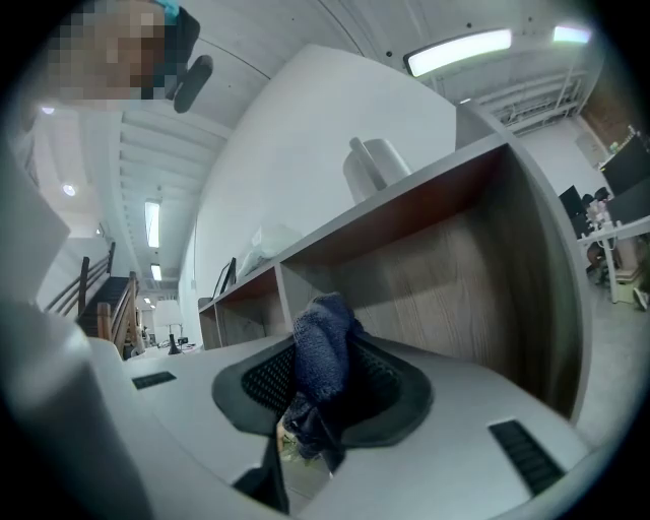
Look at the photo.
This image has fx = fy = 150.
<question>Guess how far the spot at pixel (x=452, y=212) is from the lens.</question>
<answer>16.7 cm</answer>
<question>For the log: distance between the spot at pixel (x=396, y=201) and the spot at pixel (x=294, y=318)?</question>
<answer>16.4 cm</answer>
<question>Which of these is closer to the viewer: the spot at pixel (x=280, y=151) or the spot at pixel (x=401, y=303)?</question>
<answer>the spot at pixel (x=401, y=303)</answer>
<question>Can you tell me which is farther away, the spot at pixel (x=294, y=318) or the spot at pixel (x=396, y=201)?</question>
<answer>the spot at pixel (x=294, y=318)</answer>
